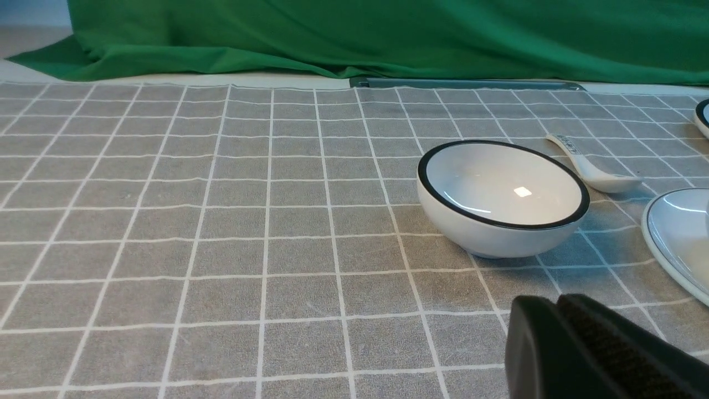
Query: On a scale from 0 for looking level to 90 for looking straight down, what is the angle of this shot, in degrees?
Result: 35
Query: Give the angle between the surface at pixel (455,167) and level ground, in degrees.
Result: 49
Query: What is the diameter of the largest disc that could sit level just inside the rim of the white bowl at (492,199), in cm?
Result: 10.5
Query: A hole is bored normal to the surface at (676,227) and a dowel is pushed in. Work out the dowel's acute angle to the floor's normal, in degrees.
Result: 15
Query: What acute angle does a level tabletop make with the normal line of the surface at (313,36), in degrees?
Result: 3
